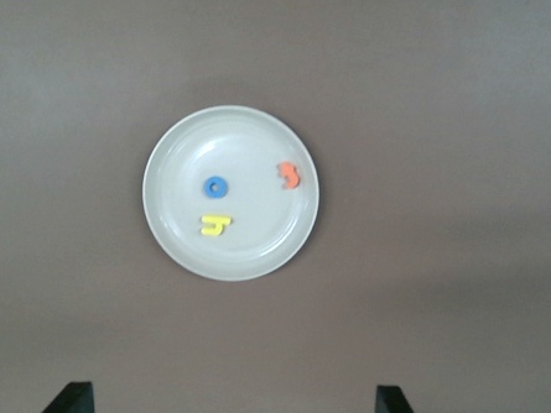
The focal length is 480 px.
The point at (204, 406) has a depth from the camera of 0.609m.
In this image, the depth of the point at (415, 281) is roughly 0.579m.
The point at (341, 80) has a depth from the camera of 0.546m.
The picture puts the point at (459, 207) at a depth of 0.565m.
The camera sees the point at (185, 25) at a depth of 0.538m.
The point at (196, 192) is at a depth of 0.562m.
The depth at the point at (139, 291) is 0.587m.
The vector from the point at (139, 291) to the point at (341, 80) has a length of 0.348m.
